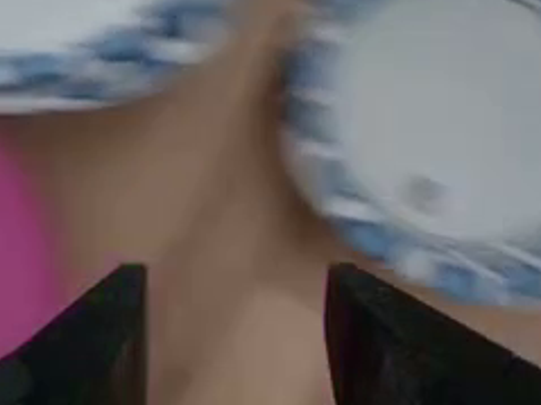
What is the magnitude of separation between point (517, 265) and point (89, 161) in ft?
0.594

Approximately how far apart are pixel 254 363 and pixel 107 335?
0.251 m

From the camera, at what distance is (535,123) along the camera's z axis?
1.194 ft

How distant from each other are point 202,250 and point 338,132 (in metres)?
0.082

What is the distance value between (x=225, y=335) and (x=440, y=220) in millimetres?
111

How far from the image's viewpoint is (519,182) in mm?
356

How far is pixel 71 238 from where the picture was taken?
27.7 centimetres

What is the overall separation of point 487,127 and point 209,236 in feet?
0.468

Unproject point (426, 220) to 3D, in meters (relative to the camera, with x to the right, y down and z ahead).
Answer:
(0.070, 0.008, 0.345)

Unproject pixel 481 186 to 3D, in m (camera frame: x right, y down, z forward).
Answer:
(0.096, -0.008, 0.353)

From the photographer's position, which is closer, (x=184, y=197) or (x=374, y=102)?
(x=184, y=197)

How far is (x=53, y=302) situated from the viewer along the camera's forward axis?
245mm

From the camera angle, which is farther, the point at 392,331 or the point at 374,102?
the point at 374,102

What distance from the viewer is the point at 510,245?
34.0 centimetres

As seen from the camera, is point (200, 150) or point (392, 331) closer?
point (392, 331)

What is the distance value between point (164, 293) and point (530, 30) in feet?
0.722

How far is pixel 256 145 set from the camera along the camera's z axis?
34.5cm

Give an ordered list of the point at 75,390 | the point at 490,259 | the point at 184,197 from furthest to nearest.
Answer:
the point at 490,259 → the point at 184,197 → the point at 75,390

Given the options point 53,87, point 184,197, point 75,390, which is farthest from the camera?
point 184,197

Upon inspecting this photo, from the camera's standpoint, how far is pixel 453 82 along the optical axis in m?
0.363

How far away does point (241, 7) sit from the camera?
309 mm

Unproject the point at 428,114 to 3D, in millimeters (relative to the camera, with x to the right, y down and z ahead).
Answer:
(74, -42, 358)

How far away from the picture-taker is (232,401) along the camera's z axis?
318 mm
